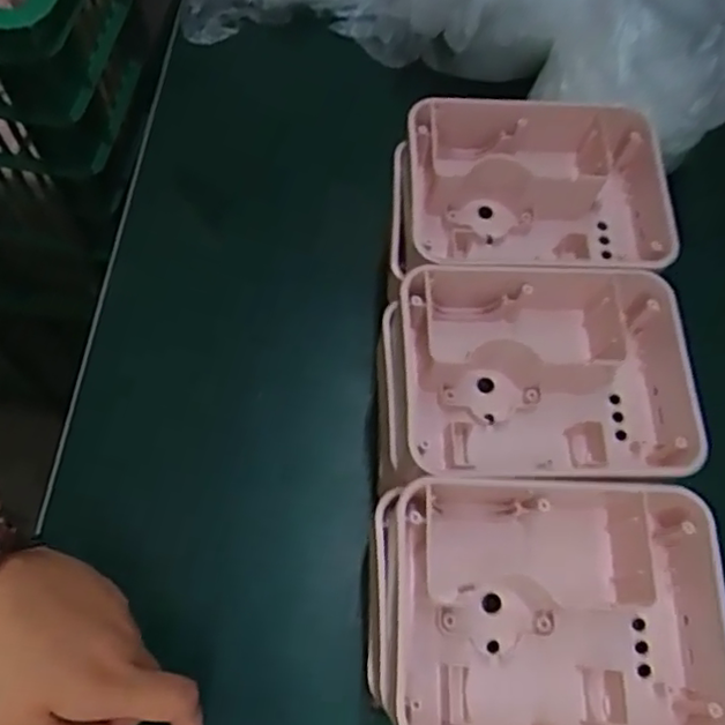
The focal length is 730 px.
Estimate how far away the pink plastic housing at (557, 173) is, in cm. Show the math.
Endpoints: (410, 183), (668, 187)
True size ≈ 13.5 cm
Size in pixels = √((668 - 410)² + (187 - 183)²) = 258 px
Distance from the camera = focal length × true size / size in pixels = 730 × 13.5 / 258 = 38.2 cm
